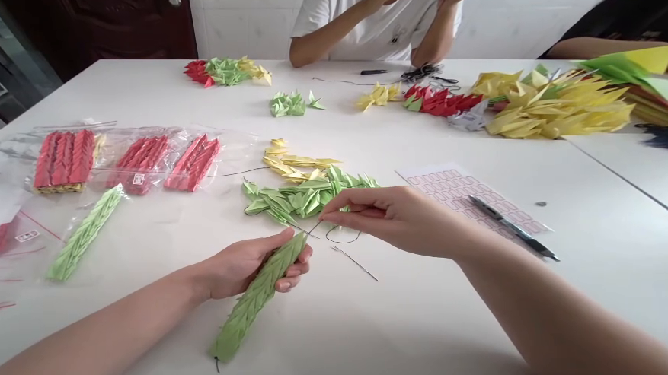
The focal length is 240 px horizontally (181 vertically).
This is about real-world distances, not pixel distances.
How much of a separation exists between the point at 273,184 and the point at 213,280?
0.785 feet

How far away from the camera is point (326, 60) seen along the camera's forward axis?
965 millimetres

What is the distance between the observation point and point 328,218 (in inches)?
9.71

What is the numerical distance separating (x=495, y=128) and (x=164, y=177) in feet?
2.309

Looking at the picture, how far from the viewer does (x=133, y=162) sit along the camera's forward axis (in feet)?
1.096

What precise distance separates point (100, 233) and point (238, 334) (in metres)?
0.258

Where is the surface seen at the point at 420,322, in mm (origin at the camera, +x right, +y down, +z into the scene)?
(92, 199, 299)

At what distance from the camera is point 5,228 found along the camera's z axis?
0.655 feet

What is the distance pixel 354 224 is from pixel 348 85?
0.694m

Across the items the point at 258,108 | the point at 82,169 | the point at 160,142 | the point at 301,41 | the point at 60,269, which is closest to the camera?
the point at 60,269

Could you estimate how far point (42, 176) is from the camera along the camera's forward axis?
0.819 feet

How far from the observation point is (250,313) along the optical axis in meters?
0.214

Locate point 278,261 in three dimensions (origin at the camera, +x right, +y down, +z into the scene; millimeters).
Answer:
(-52, 99, 235)

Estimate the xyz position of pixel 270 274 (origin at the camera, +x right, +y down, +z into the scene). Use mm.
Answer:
(-59, 117, 229)

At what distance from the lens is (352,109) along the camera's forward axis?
2.205 ft

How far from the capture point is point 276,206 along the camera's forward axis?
34.7 cm

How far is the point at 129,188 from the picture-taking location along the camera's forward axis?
11.88 inches

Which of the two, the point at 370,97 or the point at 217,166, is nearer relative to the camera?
the point at 217,166

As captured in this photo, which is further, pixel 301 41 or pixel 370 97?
pixel 301 41

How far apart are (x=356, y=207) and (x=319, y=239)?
0.389 feet

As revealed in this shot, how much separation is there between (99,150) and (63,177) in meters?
0.108

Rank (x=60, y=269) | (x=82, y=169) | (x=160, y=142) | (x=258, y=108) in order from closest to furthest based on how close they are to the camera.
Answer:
(x=60, y=269), (x=82, y=169), (x=160, y=142), (x=258, y=108)

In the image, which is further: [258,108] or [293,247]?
[258,108]
